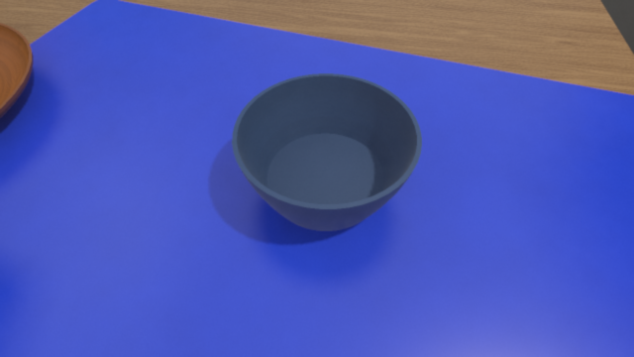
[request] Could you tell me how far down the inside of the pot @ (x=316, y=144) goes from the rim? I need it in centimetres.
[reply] 4.5
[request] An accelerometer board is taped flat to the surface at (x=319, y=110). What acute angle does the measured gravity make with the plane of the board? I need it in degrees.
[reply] 19
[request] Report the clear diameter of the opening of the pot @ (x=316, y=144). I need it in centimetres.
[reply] 11.3
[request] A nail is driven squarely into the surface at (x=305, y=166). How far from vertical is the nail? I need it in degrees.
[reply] 0
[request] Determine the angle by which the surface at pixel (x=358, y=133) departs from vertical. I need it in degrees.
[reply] 22
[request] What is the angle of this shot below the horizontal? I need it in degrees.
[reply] 52
